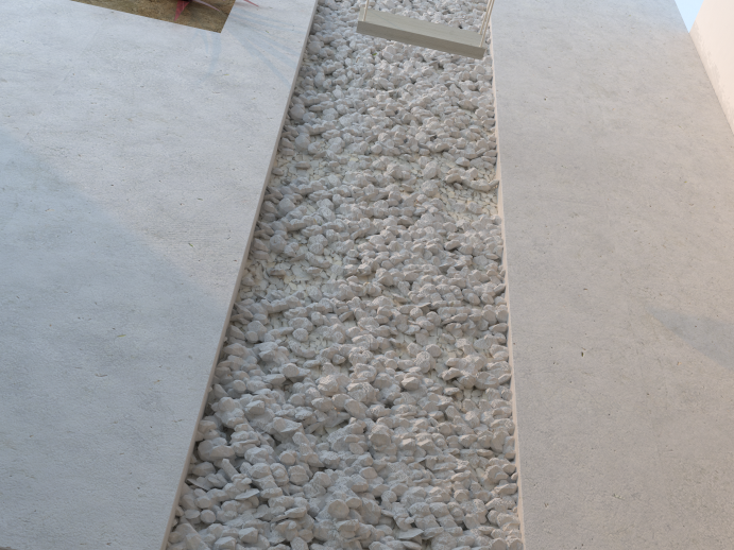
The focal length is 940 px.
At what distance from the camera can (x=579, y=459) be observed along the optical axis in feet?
8.11

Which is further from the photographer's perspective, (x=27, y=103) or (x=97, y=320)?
(x=27, y=103)

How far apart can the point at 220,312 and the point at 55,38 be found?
1624mm

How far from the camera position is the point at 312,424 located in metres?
2.42

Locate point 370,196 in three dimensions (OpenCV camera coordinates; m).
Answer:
(0.01, -0.27, 3.37)

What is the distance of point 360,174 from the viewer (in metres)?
3.43

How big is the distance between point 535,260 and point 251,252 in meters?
0.95

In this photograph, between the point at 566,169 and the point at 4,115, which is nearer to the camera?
the point at 4,115

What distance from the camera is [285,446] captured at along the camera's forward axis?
7.71 ft

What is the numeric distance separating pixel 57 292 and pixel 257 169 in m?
0.91

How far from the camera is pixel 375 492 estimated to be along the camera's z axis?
2268 mm

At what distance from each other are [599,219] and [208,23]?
1795 mm

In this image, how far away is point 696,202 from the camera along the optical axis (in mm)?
3742

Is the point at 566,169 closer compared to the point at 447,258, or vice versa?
the point at 447,258

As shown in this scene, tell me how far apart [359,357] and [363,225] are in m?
0.71

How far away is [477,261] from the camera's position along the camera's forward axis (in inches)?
126

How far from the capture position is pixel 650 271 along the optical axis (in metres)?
3.28

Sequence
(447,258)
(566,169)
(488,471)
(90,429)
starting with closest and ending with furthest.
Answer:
(90,429)
(488,471)
(447,258)
(566,169)

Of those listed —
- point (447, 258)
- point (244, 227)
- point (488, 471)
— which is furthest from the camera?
point (447, 258)

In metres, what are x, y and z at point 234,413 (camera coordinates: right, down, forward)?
(-0.34, 0.35, 2.34)

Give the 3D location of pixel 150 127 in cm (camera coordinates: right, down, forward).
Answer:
(-73, -49, 325)

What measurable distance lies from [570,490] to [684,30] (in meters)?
3.55

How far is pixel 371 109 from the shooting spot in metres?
3.86
